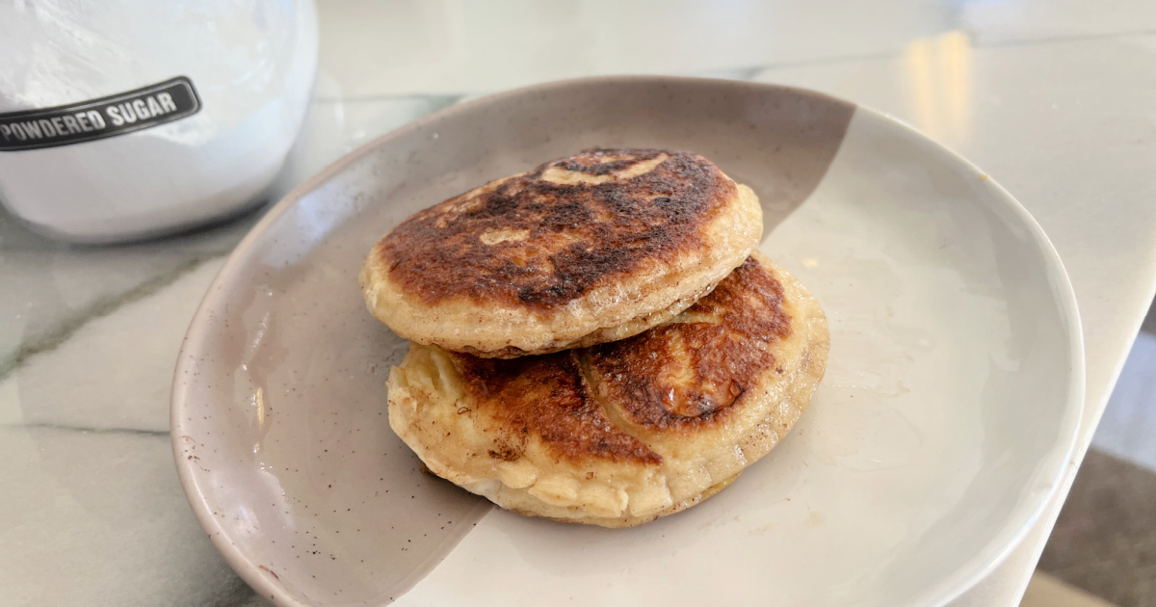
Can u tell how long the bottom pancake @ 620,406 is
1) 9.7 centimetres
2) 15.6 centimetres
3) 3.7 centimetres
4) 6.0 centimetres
1
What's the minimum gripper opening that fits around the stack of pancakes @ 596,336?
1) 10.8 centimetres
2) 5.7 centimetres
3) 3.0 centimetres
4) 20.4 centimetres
1
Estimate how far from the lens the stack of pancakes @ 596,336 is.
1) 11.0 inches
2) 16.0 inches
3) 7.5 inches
3
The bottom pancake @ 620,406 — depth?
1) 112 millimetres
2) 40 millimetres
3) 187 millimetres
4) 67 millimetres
3
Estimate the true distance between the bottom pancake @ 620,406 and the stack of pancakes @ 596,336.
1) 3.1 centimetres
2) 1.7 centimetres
2
